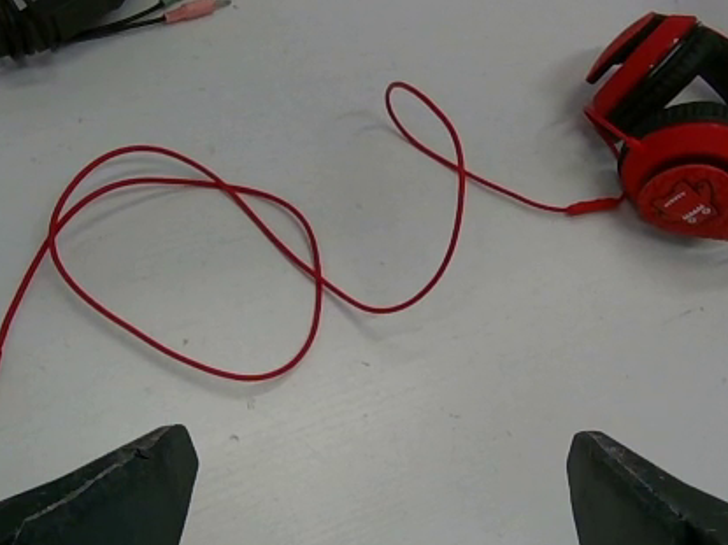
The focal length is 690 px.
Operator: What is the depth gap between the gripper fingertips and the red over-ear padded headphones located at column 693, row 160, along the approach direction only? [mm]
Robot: 287 mm.
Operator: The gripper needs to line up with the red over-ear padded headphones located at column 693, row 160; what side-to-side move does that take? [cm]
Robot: 18.3 cm to the right.
